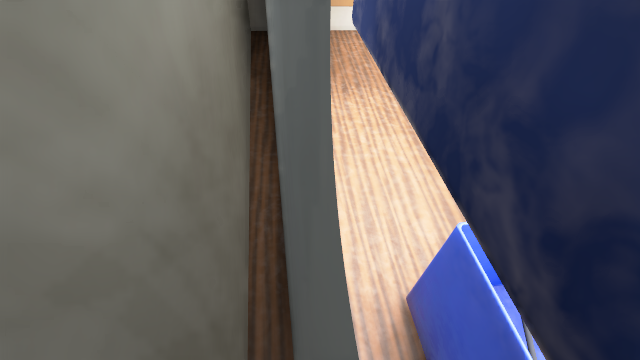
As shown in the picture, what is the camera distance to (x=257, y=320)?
1.052m

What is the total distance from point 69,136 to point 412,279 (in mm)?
1198

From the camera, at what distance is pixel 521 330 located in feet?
3.498

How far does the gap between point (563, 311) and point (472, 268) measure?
25.51 inches

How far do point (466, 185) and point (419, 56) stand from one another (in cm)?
11.8

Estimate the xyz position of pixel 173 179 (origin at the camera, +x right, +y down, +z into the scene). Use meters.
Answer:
(-0.206, -0.001, 0.416)

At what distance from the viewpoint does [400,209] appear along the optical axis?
1420 millimetres

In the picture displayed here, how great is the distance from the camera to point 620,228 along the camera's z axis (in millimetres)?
110

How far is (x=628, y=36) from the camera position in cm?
10.3

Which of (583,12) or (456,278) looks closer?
(583,12)

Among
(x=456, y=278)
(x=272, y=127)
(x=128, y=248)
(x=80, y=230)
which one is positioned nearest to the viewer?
(x=80, y=230)

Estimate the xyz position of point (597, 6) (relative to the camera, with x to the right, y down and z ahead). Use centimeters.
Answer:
(10.5, -6.5, 11.1)

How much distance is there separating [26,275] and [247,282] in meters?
1.013

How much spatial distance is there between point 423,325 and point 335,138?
1.086m

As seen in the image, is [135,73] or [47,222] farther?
[135,73]

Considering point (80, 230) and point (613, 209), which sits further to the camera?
point (80, 230)

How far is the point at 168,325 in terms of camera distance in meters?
0.360

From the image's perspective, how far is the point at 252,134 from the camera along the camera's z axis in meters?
1.737

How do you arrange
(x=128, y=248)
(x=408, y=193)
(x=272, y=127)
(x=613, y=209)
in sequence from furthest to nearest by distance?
1. (x=272, y=127)
2. (x=408, y=193)
3. (x=128, y=248)
4. (x=613, y=209)

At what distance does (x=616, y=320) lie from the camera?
113 mm

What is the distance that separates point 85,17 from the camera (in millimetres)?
242

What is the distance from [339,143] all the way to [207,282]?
4.197 feet

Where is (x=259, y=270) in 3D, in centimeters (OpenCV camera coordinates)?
(-24.1, 36.1, 117.8)
